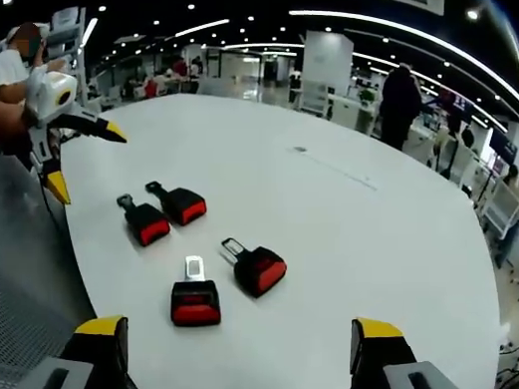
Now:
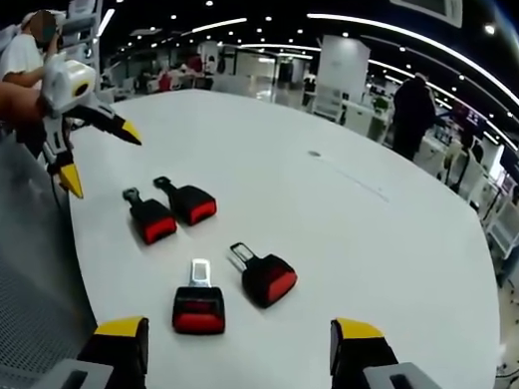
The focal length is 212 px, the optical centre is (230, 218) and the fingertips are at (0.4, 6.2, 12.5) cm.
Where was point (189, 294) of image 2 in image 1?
[184, 288]
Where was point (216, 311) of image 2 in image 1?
[211, 303]
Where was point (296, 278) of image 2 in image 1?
[285, 268]
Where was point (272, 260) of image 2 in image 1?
[261, 252]
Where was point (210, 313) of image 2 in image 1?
[206, 305]
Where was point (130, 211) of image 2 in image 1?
[125, 217]
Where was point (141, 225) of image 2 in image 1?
[137, 229]
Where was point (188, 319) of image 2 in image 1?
[185, 312]
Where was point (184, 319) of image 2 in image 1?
[181, 312]
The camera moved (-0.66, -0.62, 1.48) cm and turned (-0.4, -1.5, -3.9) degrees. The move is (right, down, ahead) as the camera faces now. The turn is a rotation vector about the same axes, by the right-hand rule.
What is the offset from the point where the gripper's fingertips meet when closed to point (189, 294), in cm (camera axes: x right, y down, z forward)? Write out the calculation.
Match in image 1: (184, 288)
Lens distortion: small
Corrected for the turn = (184, 288) rotated by (0.4, 1.5, 3.9) degrees = (185, 283)
Parallax in y = 283 - 294 = -11 px
Pixels from centre = 283 - 218 = 65 px
Depth = (focal length * move down - pixels from centre * move ahead) / parallax = (212 * (-0.62) - 65 * 1.48) / (-11) = (-131.44 - 96.2) / (-11) = -227.64 / (-11) = 20.7 cm
Right of the camera: about -4.3 cm
Down from the camera: about 7.8 cm
Offset = (right, down, depth) - fingertips = (-4.3, 7.8, 20.7) - (0.4, 6.2, 12.5) = (-4.7, 1.6, 8.2) cm
Between the fingers? no
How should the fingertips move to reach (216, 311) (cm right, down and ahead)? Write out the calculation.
Match in image 1: (211, 303)
Lens distortion: too large to triangulate
Depth: about 18.7 cm
Right of the camera: about -1.3 cm
Down from the camera: about 8.8 cm
Offset = (right, down, depth) - fingertips = (-1.3, 8.8, 18.7) - (0.4, 6.2, 12.5) = (-1.7, 2.6, 6.2) cm
Between the fingers? no
